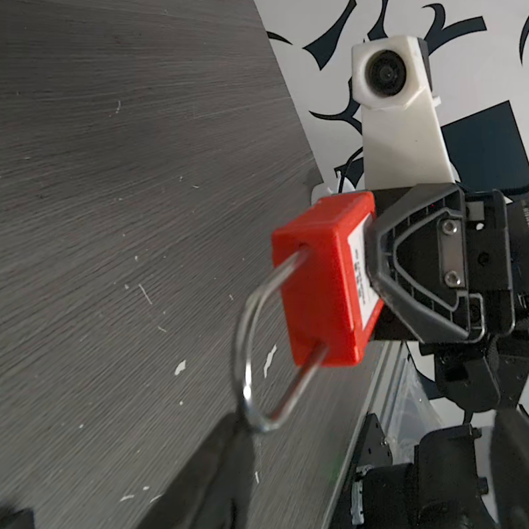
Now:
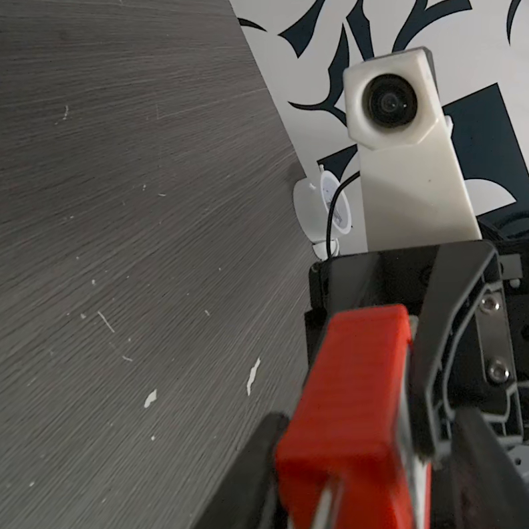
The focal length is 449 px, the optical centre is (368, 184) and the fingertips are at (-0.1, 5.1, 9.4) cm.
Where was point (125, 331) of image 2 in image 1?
[161, 305]
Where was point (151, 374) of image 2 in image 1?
[181, 346]
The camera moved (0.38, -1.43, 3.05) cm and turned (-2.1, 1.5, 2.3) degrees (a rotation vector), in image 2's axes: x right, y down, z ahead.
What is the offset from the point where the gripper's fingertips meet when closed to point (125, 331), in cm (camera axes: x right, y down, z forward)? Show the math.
Match in image 1: (161, 305)
Lens distortion: small
Without the rotation = (161, 305) rotated by (2.1, -1.5, -2.3) degrees = (153, 297)
Parallax in y = 297 - 331 = -34 px
Pixels from centre = 297 - 184 = 113 px
Depth = (focal length * move down - pixels from centre * move ahead) / parallax = (449 * (-1.43) - 113 * 3.05) / (-34) = (-642.07 - 344.65) / (-34) = -986.72 / (-34) = 29.0 cm
Right of the camera ~ -15.8 cm
Down from the camera ~ 9.0 cm
Offset = (right, down, depth) - fingertips = (-15.8, 9.0, 29.0) - (-0.1, 5.1, 9.4) = (-15.7, 3.9, 19.6) cm
Would closing now pinch that exact spot? no
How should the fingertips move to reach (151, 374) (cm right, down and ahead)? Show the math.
Match in image 1: (181, 346)
Lens distortion: small
Without the rotation = (181, 346) rotated by (2.1, -1.5, -2.3) degrees = (176, 337)
Parallax in y = 337 - 374 = -37 px
Pixels from centre = 337 - 184 = 153 px
Depth = (focal length * move down - pixels from centre * move ahead) / parallax = (449 * (-1.43) - 153 * 3.05) / (-37) = (-642.07 - 466.65) / (-37) = -1108.72 / (-37) = 30.0 cm
Right of the camera ~ -14.6 cm
Down from the camera ~ 11.9 cm
Offset = (right, down, depth) - fingertips = (-14.6, 11.9, 30.0) - (-0.1, 5.1, 9.4) = (-14.5, 6.8, 20.6) cm
Would closing now pinch that exact spot? no
